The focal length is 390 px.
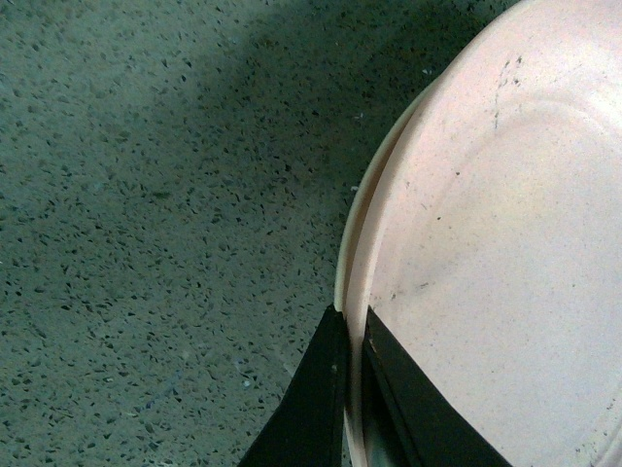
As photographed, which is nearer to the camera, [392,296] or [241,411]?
[392,296]

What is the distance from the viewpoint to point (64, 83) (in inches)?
5.58

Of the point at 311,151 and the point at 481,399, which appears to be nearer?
the point at 481,399

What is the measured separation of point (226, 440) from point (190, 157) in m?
0.116

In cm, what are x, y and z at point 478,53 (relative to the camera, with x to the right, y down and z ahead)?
(4.2, -4.7, 9.7)

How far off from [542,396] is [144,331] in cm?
15.7

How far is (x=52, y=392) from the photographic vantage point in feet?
0.467

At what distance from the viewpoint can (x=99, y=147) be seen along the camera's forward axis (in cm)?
14.5

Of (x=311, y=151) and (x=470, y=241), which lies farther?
(x=311, y=151)

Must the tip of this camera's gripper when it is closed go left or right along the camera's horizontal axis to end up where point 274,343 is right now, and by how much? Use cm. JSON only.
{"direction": "left", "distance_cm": 2.4}

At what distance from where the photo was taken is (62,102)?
0.465 ft

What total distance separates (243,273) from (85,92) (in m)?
0.090

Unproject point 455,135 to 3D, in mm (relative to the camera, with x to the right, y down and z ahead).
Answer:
(44, -32, 118)

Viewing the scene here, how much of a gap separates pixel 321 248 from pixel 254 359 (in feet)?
0.178

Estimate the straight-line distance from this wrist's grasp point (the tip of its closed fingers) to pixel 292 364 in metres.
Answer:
0.073

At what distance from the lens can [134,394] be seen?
0.150 m

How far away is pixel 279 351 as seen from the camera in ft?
0.538

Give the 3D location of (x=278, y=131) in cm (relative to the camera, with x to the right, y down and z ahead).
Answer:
(-1.3, -4.5, 16.2)

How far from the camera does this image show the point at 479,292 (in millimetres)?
136

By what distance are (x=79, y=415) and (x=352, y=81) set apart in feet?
0.569

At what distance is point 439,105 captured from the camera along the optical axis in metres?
0.089

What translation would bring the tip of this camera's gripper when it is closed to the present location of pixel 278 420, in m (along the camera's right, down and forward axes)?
(-0.014, 0.008, -0.038)

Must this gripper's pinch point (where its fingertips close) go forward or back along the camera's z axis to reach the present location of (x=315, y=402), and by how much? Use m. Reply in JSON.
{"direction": "back", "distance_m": 0.035}

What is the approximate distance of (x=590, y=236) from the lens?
15.3 centimetres

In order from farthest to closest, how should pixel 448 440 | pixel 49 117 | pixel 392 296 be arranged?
pixel 49 117, pixel 392 296, pixel 448 440

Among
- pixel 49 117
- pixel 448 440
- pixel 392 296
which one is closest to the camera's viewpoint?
pixel 448 440

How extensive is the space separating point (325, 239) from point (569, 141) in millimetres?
101
